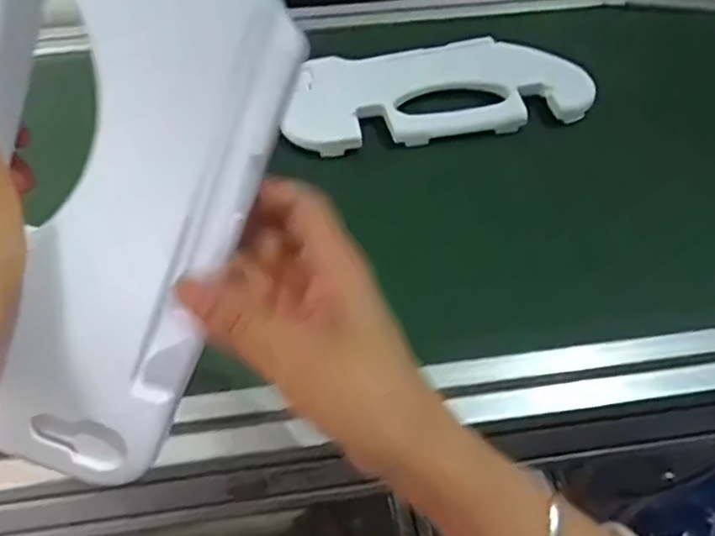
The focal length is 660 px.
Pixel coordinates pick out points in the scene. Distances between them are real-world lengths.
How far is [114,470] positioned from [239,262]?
105 millimetres

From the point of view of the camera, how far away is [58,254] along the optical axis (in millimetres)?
247

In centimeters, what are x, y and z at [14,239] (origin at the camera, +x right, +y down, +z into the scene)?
(-12.2, -1.0, 23.4)

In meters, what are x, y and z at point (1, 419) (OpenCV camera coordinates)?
(-0.149, 0.063, 0.275)

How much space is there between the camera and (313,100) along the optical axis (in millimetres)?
566

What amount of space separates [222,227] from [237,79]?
55 mm

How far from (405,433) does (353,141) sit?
341 mm

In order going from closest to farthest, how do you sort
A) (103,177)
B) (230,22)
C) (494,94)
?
(230,22) → (103,177) → (494,94)

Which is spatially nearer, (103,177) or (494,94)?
(103,177)

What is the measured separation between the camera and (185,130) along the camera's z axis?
0.23 meters

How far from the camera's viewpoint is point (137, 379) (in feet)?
0.87

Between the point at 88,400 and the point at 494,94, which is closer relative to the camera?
the point at 88,400

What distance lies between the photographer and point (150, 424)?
0.894 feet

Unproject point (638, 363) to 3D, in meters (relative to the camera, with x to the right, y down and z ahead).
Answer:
(0.168, 0.057, 0.395)

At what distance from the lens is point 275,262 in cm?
29.1

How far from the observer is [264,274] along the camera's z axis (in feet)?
0.97

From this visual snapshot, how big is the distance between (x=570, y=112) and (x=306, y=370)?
413mm

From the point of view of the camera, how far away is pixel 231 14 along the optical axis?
8.57 inches

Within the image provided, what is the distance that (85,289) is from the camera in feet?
0.82

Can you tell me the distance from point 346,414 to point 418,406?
2.6 centimetres

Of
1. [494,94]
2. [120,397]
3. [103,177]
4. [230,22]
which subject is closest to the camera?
[230,22]

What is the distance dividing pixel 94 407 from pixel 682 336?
32.7 cm

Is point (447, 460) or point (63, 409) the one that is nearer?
point (447, 460)
